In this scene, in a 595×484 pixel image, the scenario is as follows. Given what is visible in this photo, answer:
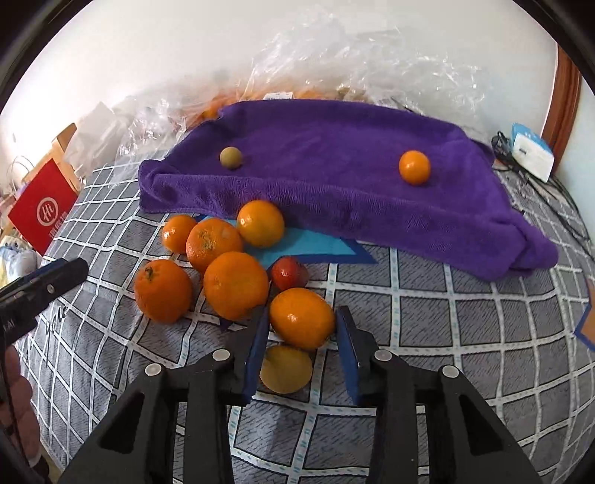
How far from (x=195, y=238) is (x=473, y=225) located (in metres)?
0.186

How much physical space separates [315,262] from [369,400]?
0.103m

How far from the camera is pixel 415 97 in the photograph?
0.908ft

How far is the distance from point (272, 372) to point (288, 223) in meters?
0.107

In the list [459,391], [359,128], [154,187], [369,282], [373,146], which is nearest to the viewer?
[459,391]

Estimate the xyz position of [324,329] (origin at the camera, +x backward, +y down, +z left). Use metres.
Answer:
(-0.101, 0.035, -0.011)

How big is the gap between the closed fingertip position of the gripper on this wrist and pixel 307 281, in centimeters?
2.2

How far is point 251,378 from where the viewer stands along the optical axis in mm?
71

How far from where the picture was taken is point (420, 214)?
0.132 metres

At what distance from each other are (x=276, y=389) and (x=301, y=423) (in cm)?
2.4

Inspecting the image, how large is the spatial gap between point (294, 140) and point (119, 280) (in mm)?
241

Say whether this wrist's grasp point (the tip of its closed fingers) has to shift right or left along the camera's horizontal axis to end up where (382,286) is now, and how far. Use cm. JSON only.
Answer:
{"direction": "right", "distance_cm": 5.1}

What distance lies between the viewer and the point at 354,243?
6.38 inches

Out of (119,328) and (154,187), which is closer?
(119,328)

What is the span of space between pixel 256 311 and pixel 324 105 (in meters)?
0.284

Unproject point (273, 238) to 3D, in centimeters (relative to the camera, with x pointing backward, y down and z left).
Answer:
(-15.5, -1.0, 1.9)

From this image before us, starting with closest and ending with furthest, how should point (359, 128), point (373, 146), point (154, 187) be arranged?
point (154, 187) < point (373, 146) < point (359, 128)

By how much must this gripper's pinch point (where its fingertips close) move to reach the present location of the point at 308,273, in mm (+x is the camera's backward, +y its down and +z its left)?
(-11, -25, -3)

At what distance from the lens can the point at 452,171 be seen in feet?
0.658

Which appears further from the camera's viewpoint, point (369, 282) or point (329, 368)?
point (369, 282)

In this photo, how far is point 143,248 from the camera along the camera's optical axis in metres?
0.175

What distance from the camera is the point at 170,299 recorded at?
12.0 centimetres

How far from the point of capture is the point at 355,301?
0.443 feet

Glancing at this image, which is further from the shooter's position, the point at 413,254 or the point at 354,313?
the point at 413,254

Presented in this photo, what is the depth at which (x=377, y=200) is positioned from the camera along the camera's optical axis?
0.451 feet

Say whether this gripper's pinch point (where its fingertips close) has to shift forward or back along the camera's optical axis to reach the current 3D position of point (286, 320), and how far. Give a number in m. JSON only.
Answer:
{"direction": "back", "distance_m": 0.028}

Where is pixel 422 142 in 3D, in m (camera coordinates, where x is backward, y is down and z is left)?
(-0.243, -0.145, -0.157)
